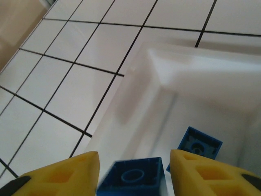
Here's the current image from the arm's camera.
Which direction and how far sideways to align the fingertips with the white bin at (134,106)? I need it in millimetres.
-> right: 2 millimetres
Question for the scene: gripper goes 160 millimetres ahead in its facing direction — is the white bin at (134,106) still beyond it?
a: Yes
b: No
-> b: No
